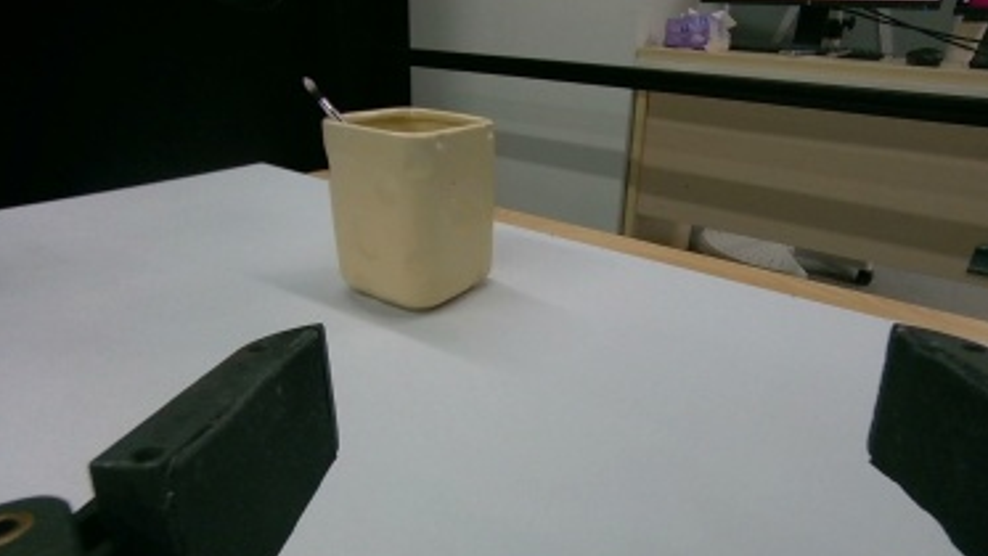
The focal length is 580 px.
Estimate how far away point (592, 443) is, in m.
0.252
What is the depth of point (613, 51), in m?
1.390
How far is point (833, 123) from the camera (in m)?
1.264
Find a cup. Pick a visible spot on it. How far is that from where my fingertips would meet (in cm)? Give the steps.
Where the fingertips would meet: at (595, 342), depth ≈ 11.2 cm
Cup: at (411, 207), depth ≈ 31.8 cm
Ahead = object depth − fingertip depth = 31.8 − 11.2 = 20.6 cm
Right of the fingertips ≈ -8.5 cm
Down from the fingertips ≈ -6.2 cm
Total distance = √(ahead² + right² + down²) = √(20.6² + (-8.5)² + (-6.2)²) = 23.1 cm
